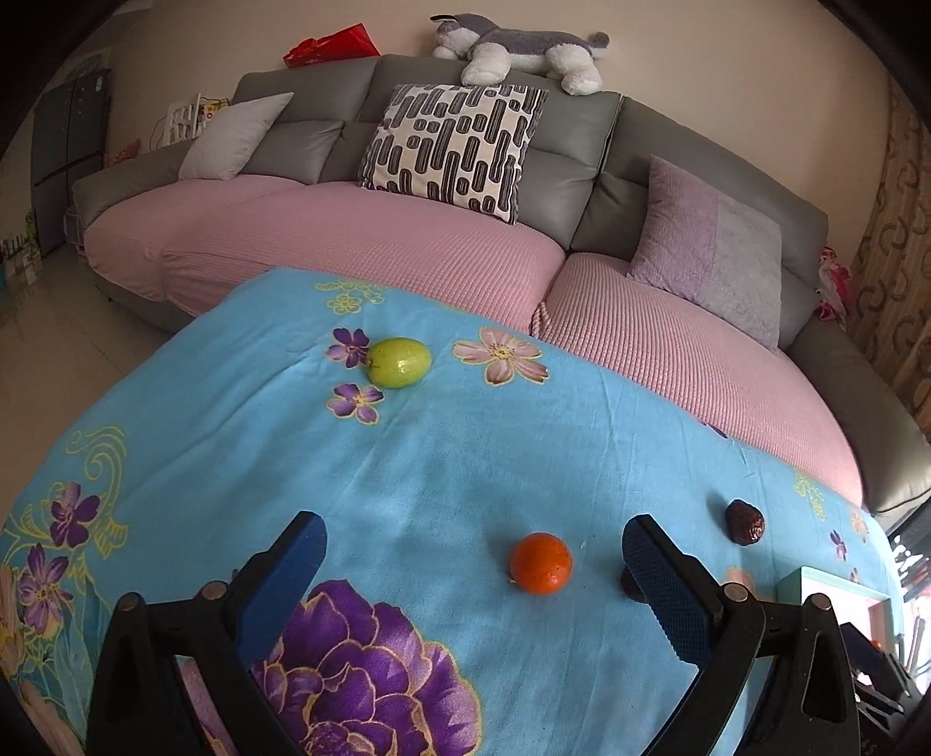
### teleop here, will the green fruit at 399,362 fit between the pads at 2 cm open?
No.

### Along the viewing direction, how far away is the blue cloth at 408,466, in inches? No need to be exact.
9 in.

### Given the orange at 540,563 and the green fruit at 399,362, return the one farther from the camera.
The green fruit.

